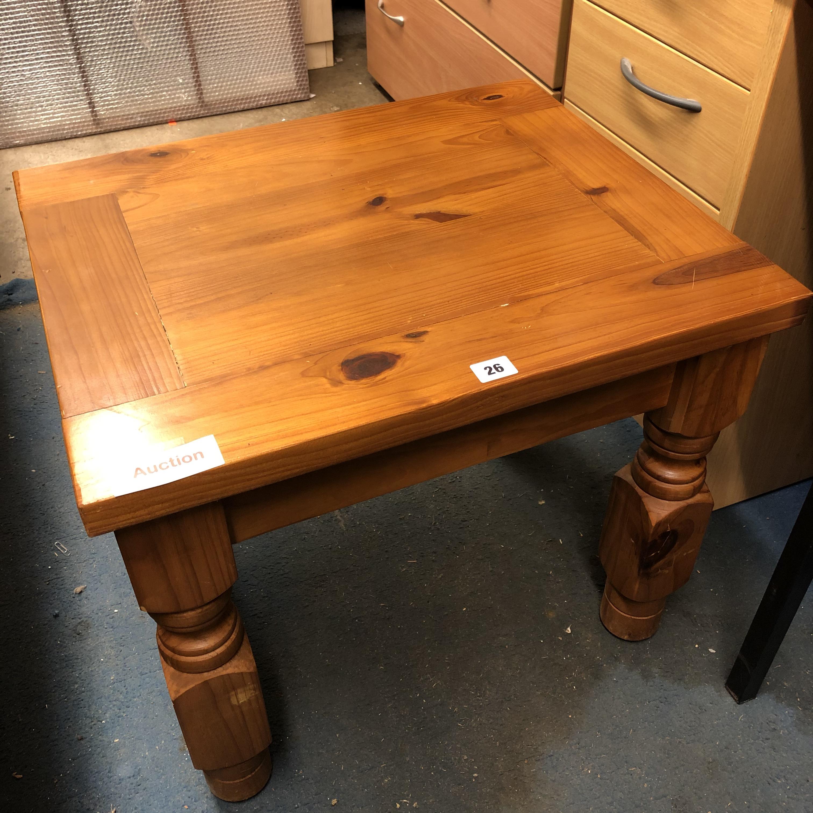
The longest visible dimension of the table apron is 375 mm.
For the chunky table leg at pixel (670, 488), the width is 91 mm.
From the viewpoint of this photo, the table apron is 1022 mm away.
